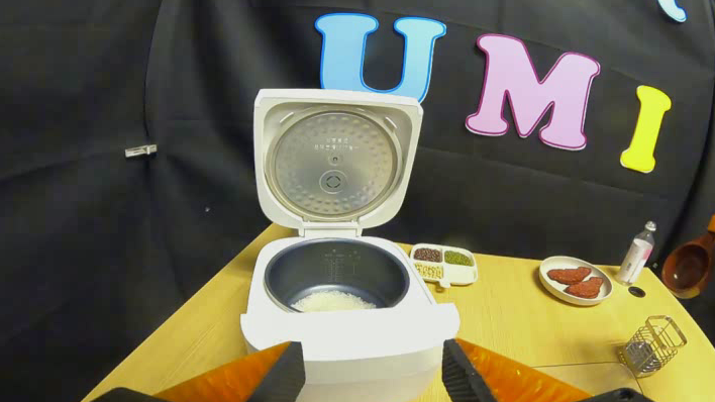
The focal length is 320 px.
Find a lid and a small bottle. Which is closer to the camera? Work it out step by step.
Lid: at (334, 138), depth ≈ 44.9 cm
Small bottle: at (644, 241), depth ≈ 58.1 cm
Comparison: 44.9 < 58.1
Closer: lid
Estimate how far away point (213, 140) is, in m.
0.83
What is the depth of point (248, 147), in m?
0.83
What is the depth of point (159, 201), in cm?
84.8
